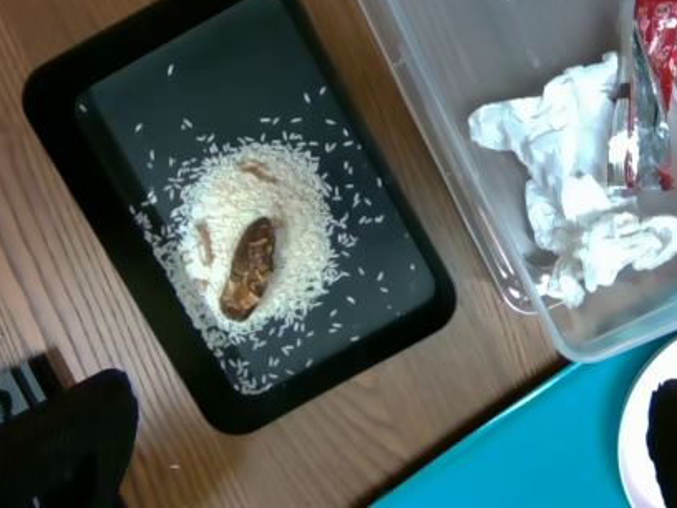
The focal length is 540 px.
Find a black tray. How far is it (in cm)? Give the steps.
Pixel: (63, 95)
Opposite edges: (137, 13), (343, 381)
Size in the image = sqrt((343 - 137)**2 + (381 - 13)**2) = 422 px
True size ~ 28.2 cm
Depth = focal length * true size / size in the image = 540 * 28.2 / 422 = 36.1 cm
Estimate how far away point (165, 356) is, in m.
0.39
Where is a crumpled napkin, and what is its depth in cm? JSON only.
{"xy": [576, 193], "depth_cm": 33.7}
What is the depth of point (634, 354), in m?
0.40
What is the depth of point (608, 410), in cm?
39.9
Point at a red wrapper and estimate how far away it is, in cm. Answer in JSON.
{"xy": [657, 62], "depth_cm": 33.5}
